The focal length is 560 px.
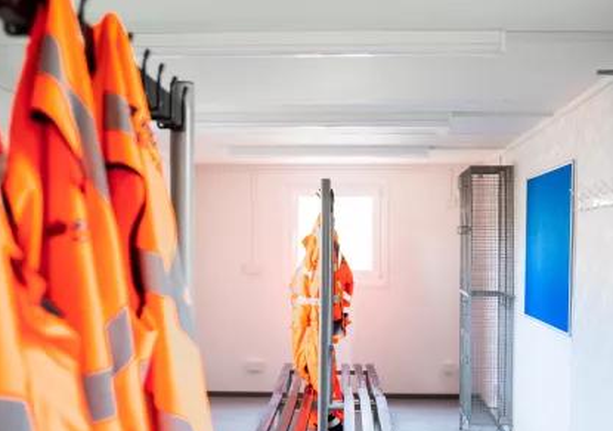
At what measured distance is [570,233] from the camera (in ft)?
10.1

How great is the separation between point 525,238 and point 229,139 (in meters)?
2.33

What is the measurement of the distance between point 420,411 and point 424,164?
7.97 ft

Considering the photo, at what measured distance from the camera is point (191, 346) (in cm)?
84

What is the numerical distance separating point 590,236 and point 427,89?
44.1 inches

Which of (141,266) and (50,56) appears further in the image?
(141,266)

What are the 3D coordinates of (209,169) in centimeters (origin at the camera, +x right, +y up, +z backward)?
(-100, 47, -588)

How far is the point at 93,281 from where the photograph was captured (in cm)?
66

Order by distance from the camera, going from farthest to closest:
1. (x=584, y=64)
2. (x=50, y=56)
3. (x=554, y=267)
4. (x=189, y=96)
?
(x=554, y=267), (x=584, y=64), (x=189, y=96), (x=50, y=56)

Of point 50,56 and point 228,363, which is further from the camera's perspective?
point 228,363

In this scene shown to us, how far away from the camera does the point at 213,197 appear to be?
5.85 m

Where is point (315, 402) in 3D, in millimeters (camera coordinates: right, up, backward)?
(66, -1388, -4048)

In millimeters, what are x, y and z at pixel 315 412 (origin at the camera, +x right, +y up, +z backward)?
(65, -1449, -4000)

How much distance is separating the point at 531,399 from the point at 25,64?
3894 millimetres

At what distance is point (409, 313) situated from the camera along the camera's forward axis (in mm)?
5658

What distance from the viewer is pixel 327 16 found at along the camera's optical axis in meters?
1.93

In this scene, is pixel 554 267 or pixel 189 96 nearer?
pixel 189 96

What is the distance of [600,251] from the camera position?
266cm

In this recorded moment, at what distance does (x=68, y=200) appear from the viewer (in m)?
0.67

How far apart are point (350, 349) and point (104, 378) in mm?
5211

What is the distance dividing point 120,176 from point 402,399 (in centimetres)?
529

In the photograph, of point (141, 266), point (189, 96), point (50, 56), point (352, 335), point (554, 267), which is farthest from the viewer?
point (352, 335)

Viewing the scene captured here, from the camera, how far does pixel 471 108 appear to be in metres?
3.17
